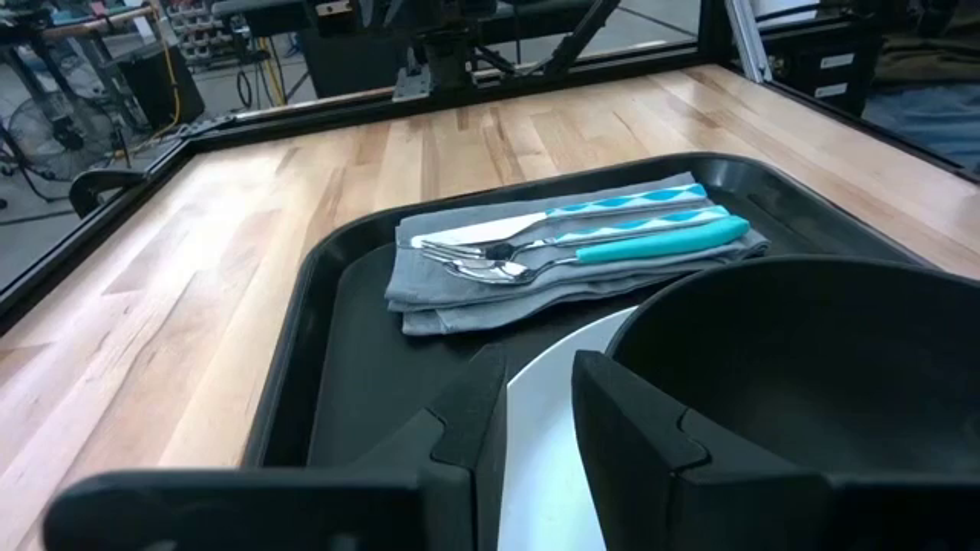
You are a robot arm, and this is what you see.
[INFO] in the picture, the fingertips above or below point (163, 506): Above
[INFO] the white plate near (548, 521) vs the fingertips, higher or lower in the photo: Lower
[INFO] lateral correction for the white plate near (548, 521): Right
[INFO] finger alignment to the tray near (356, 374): Left: 9.2 centimeters, down: 9.5 centimeters
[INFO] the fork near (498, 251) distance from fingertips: 22.7 centimeters
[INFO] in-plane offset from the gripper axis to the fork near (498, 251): Left: 0.8 centimeters, down: 4.0 centimeters
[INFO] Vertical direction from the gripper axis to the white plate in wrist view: Down
